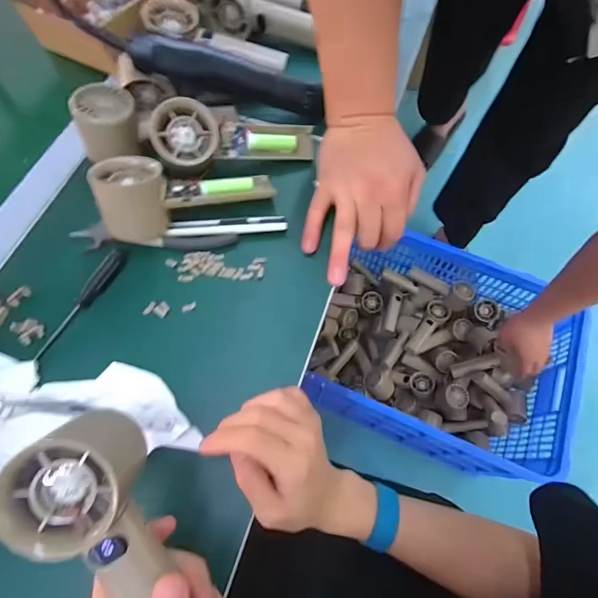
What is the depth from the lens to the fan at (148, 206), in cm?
34.6
